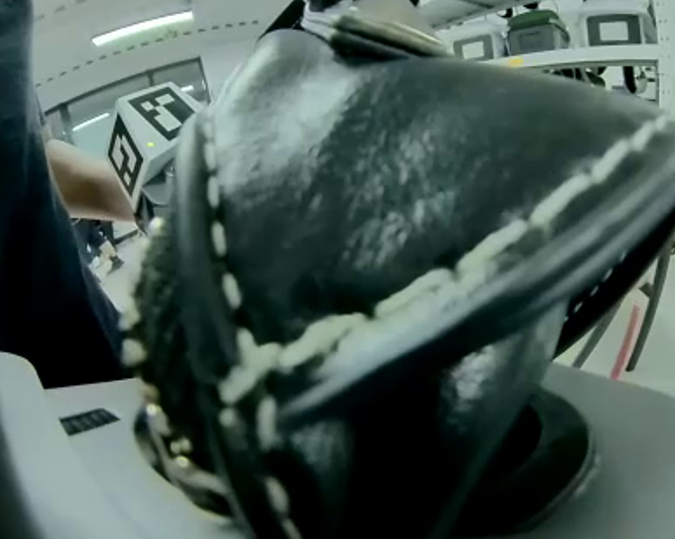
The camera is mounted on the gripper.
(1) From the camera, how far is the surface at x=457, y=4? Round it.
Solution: About 93 cm from the camera.
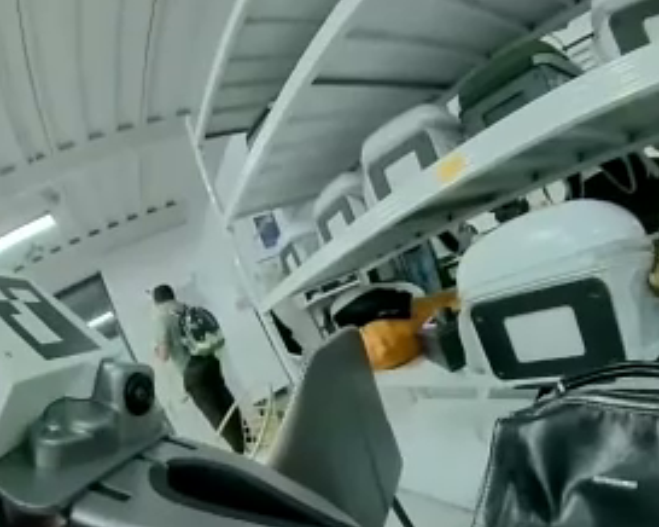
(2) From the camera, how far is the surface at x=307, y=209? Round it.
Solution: About 191 cm from the camera.
